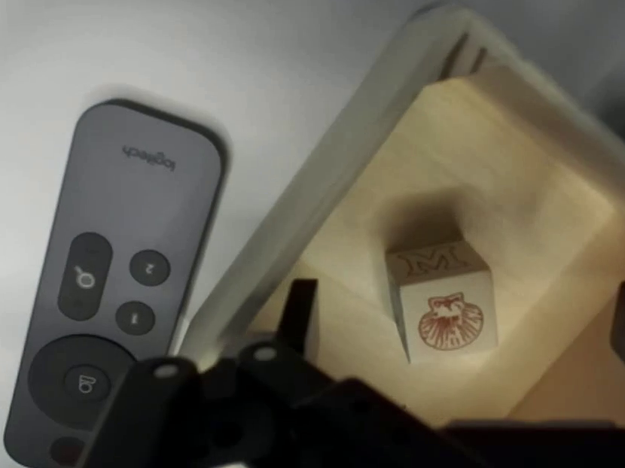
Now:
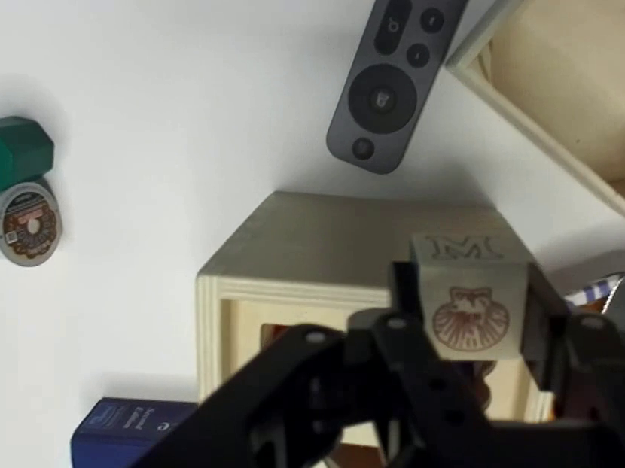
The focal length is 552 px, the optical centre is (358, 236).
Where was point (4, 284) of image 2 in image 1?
out of view
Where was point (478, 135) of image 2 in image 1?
hidden
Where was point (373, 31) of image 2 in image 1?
[54, 288]
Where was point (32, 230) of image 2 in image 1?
out of view
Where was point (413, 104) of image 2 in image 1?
hidden
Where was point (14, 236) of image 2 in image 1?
out of view
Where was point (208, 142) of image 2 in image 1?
out of view
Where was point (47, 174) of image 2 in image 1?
out of view
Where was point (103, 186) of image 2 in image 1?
out of view
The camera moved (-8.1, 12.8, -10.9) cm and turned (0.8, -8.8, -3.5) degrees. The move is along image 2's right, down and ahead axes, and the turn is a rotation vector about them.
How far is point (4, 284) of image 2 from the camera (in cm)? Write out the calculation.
Same point in image 1: out of view, so can't triangulate
Depth ≈ 36.9 cm
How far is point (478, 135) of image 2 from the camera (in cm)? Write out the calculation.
Same point in image 1: hidden, so can't triangulate
Depth ≈ 32.4 cm
